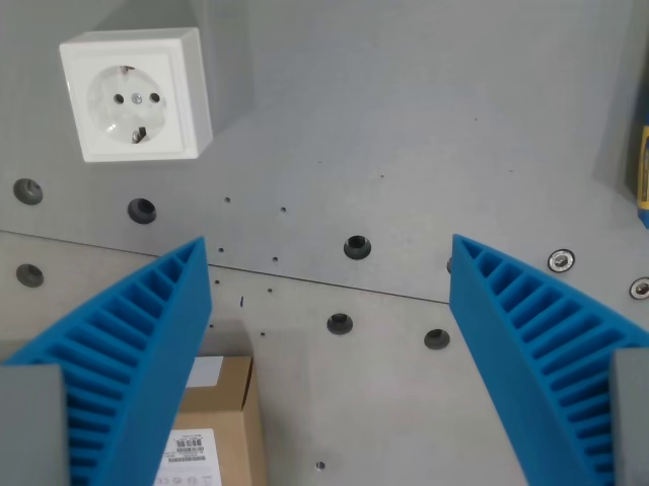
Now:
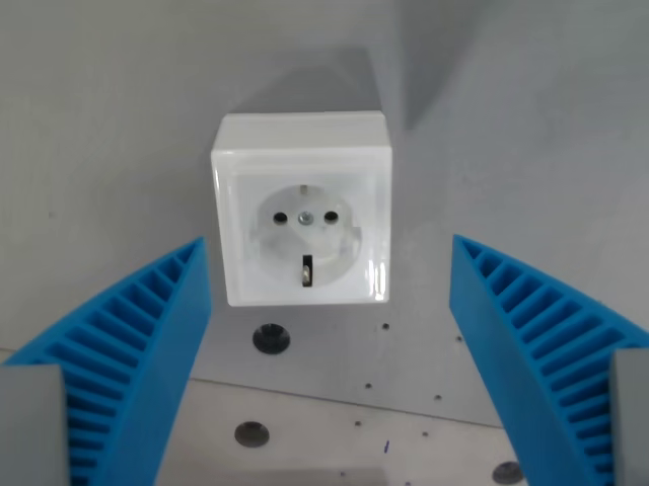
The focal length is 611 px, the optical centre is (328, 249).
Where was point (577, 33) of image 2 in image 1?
out of view
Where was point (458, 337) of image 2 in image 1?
[283, 208]
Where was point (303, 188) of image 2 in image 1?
[125, 70]
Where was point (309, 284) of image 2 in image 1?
[136, 141]
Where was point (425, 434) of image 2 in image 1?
[270, 291]
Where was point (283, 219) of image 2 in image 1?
[121, 99]
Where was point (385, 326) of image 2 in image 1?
[227, 200]
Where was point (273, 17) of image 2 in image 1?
out of view
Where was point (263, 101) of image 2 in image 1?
[112, 20]
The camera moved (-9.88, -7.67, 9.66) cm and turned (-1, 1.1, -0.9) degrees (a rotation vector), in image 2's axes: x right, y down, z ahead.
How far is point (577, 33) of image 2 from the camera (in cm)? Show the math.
Match in image 1: out of view, so can't triangulate
Depth ≈ 23.3 cm
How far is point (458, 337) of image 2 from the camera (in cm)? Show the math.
Match in image 1: (283, 208)
Lens distortion: small
Without the rotation = (283, 208) rotated by (1, -1.1, 0.9) degrees = (272, 196)
Disparity in x = 272 - 458 = -186 px
Pixels from centre = 272 - 328 = -56 px
Depth = (focal length * move right - pixels from centre * move ahead) / disparity = (611 * (-9.88) - (-56) * 9.66) / (-186) = (-6036.68 - (-540.96)) / (-186) = -5495.72 / (-186) = 29.5 cm
